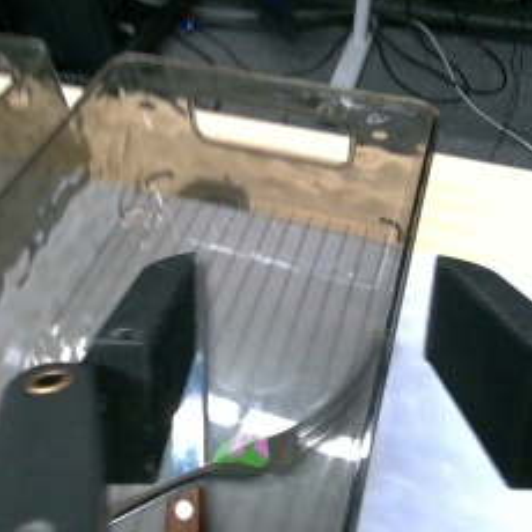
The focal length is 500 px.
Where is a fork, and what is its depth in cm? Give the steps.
Location: (248, 456)
Opposite edges: (239, 434), (262, 474)
Size in pixels = sqrt((262 - 239)^2 + (474 - 434)^2) = 46 px
Actual size: about 1.8 cm
Distance = focal length * actual size / size in pixels = 500 * 1.8 / 46 = 19.6 cm
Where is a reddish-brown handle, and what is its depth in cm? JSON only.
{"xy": [186, 503], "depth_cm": 18.4}
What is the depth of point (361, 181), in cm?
24.3
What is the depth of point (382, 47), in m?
1.474
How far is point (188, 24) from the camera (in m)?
1.563
